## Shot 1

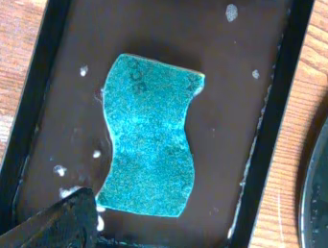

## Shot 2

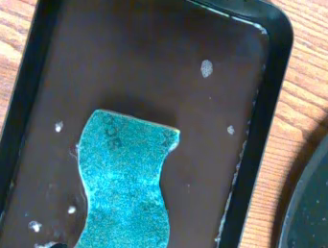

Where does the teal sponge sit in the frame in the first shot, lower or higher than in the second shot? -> higher
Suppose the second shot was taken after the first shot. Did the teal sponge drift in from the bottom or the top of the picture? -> the top
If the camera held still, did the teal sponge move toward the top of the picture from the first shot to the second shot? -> no
